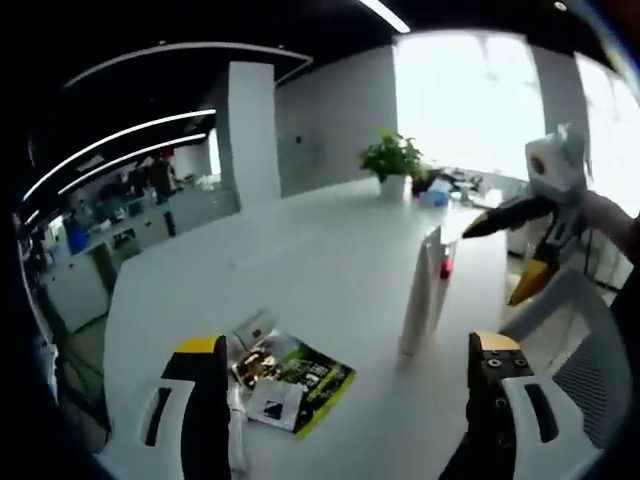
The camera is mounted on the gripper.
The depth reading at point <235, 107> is 2.0 m.
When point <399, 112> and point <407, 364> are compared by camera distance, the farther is point <399, 112>.
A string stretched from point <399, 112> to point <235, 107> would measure 2.0 m.
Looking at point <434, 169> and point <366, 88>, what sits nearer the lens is point <434, 169>.
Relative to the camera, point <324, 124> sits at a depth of 2.6 m.
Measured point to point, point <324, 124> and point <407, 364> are 3.0 m apart.
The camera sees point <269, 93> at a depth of 2.2 m.
